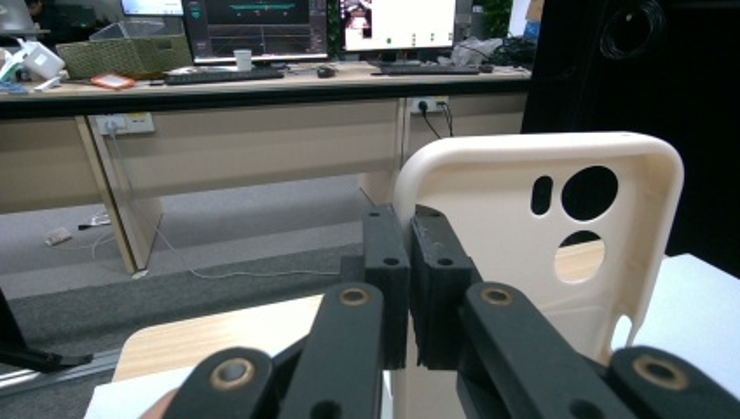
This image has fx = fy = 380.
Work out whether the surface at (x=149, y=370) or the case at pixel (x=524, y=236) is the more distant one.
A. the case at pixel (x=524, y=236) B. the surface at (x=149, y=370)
B

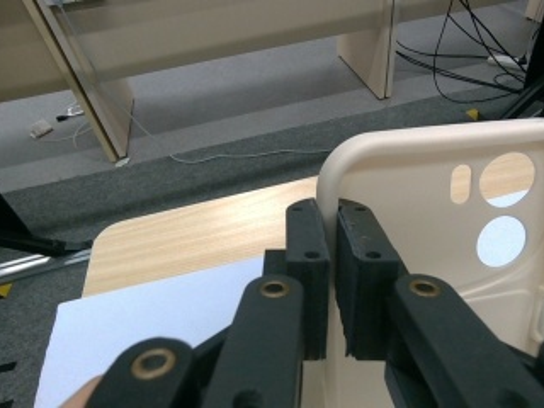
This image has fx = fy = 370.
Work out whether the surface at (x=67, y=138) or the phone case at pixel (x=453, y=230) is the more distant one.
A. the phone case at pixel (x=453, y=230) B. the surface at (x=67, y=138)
B

